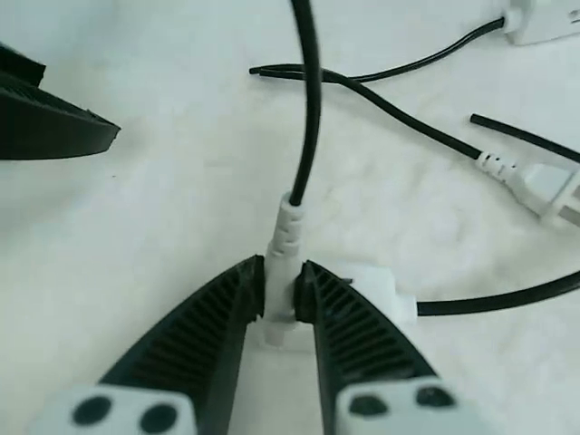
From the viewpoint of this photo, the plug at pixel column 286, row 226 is 5 inches away.
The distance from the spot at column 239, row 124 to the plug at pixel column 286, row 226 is 4 inches.
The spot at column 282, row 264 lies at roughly 5 inches from the camera.
